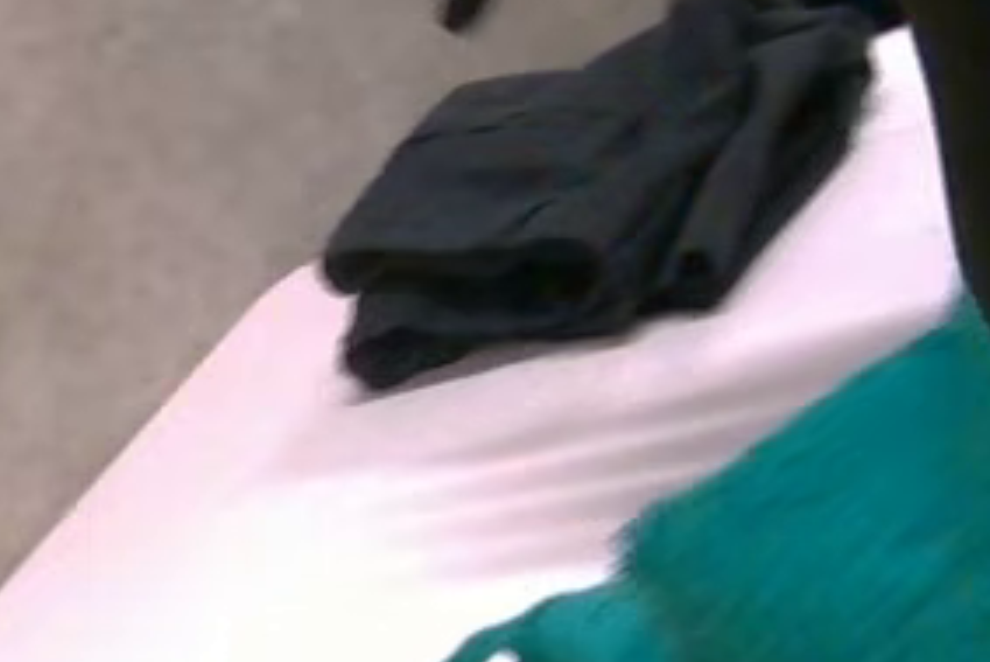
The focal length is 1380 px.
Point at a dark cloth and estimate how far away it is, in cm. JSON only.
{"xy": [606, 194], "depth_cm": 56.1}
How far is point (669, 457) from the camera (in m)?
0.473
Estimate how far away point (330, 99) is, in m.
1.103
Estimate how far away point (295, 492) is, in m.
0.635
